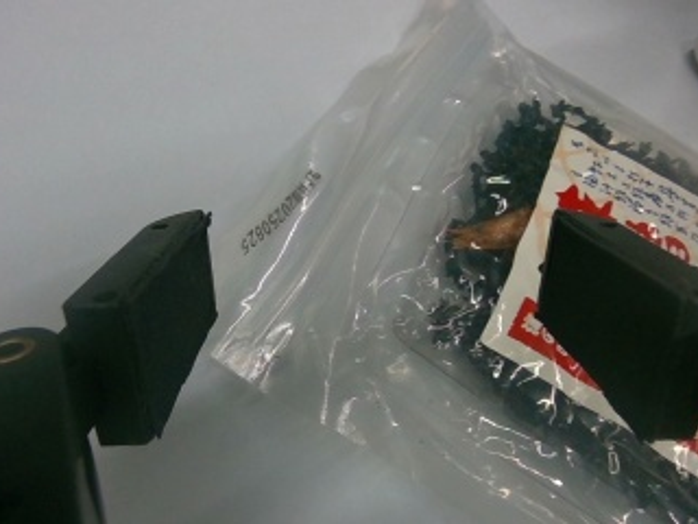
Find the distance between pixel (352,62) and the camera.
about 7.5 inches

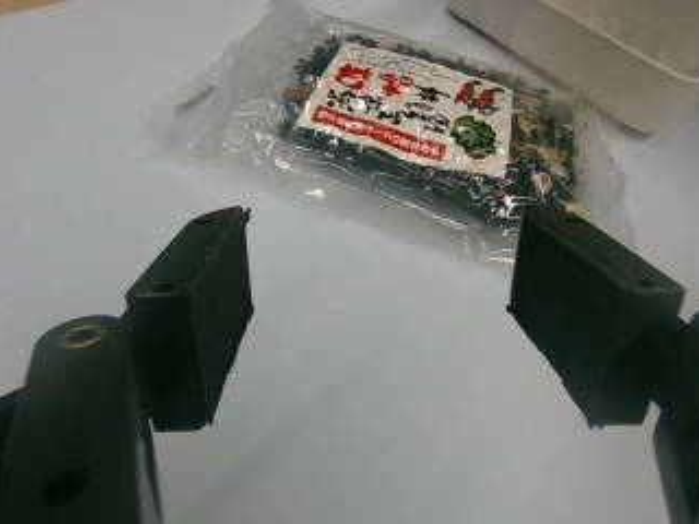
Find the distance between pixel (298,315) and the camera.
about 8.6 inches

